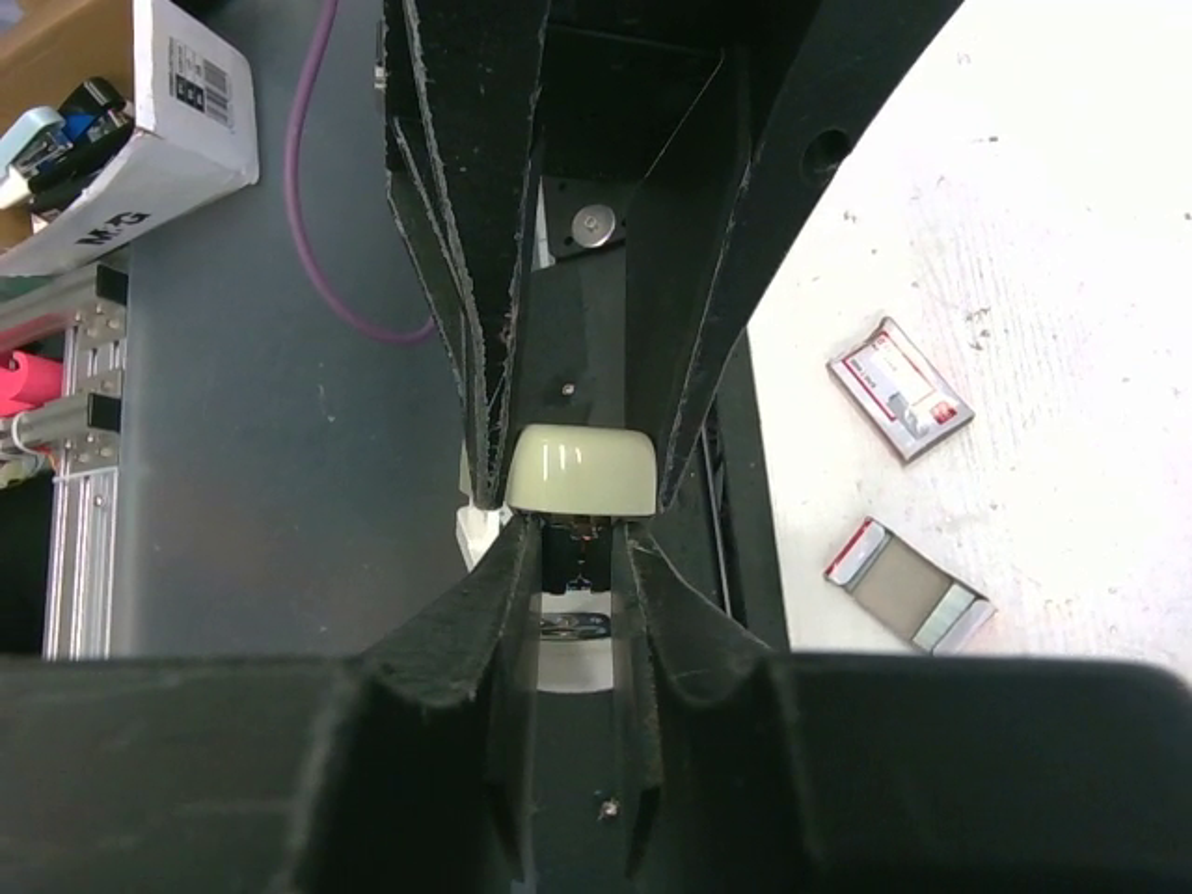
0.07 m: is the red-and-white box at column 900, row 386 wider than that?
no

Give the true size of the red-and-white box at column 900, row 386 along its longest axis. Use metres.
roughly 0.063 m

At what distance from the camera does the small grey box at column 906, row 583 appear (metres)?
roughly 0.360 m

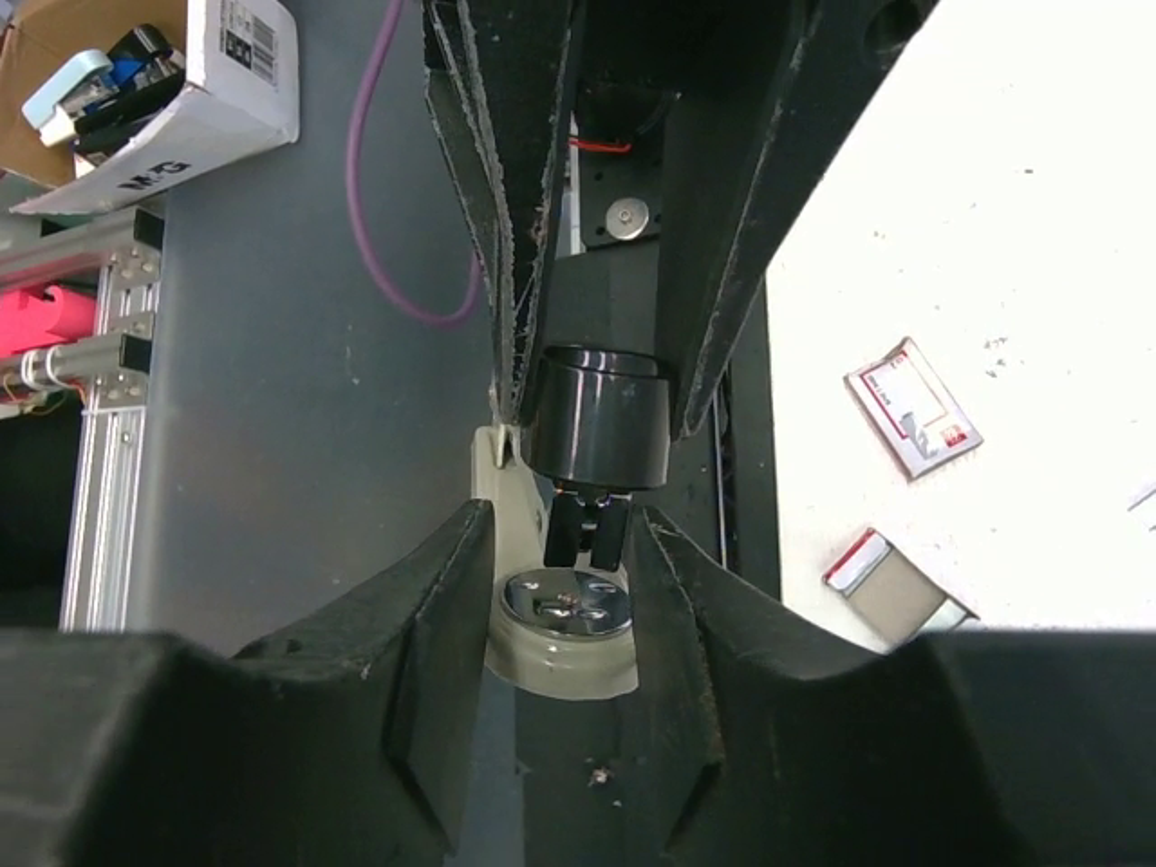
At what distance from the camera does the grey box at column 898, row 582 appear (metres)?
roughly 0.370 m

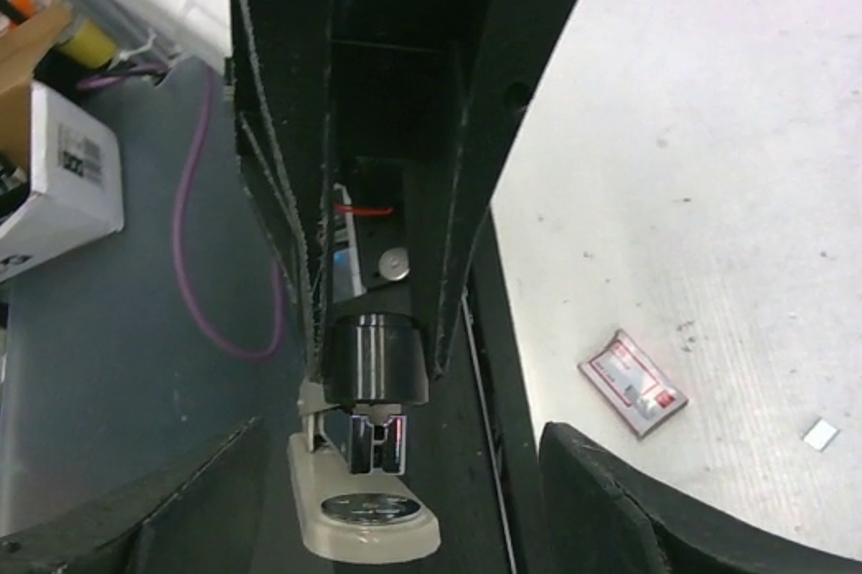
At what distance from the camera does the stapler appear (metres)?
roughly 0.183 m

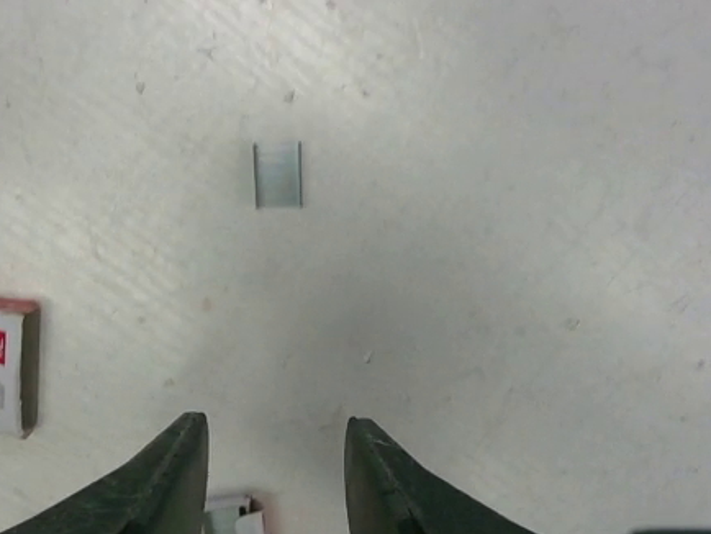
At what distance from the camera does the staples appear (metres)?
roughly 0.177 m

